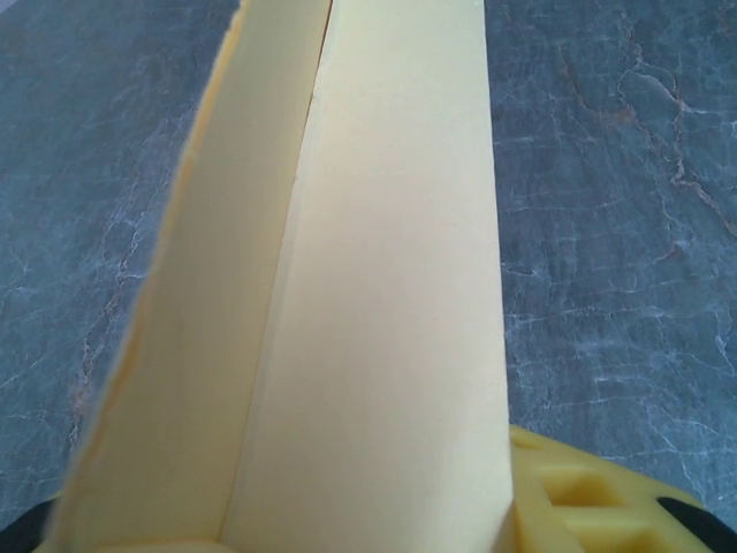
camera to point (x=650, y=263) distance pls
Report lengths in inches. Just the number. 7.1
Which sits further from the lens, point (x=424, y=78) or point (x=299, y=376)? point (x=424, y=78)
what is distance of point (x=500, y=411) to the camera
Report lengths in inches. Just the number. 2.6
Need depth of point (x=404, y=277) from the camera. Report lengths in inches. Just the number. 3.0
Need depth of point (x=352, y=384) from the camera. Report lengths in inches. Just the number. 2.7
Under 2 inches from the camera, point (x=344, y=175)? no
What is the direct line distance between point (x=404, y=277) and point (x=650, y=263)? Report lengths in inches. Just the number. 5.9
